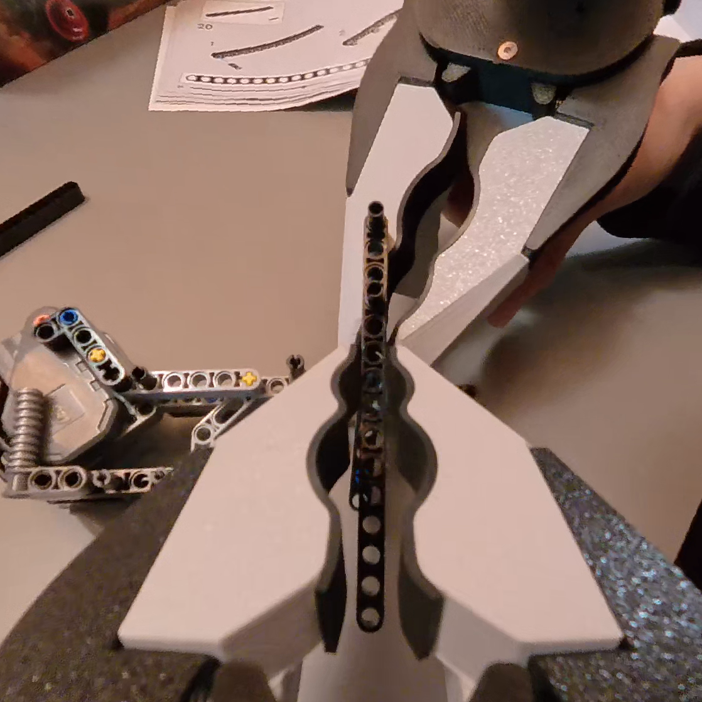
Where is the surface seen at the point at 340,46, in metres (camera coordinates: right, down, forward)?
(-0.006, -0.190, 0.347)

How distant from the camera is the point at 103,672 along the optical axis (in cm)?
5.8

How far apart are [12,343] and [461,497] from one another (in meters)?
0.156

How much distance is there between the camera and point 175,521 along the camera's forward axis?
79 mm

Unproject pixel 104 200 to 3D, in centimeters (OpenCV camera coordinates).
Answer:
(-12.5, -7.3, 27.4)

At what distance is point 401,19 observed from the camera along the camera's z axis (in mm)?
185

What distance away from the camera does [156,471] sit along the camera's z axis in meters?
0.153

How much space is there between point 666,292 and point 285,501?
0.792 ft

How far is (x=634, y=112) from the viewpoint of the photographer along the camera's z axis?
150 mm

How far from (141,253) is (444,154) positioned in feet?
0.513

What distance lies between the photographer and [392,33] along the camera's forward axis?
0.184m

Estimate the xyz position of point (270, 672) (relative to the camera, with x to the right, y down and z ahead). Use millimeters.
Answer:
(-11, 44, 65)

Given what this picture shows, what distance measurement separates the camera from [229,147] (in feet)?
0.998

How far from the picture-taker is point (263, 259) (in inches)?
9.99

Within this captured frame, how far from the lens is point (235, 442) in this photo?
9.7cm
